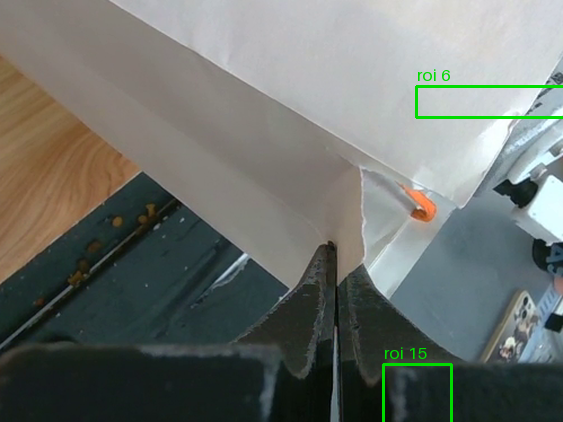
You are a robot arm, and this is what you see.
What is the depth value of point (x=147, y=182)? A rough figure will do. 14 in
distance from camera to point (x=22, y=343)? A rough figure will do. 12 in
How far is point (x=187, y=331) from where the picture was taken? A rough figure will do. 14 in
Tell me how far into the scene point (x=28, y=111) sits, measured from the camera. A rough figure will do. 12 in
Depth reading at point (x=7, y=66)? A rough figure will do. 11 in
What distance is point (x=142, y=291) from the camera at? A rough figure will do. 14 in
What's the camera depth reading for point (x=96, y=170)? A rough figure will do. 13 in
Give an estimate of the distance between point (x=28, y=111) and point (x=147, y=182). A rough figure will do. 3 in
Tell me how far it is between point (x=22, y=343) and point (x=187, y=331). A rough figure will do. 4 in
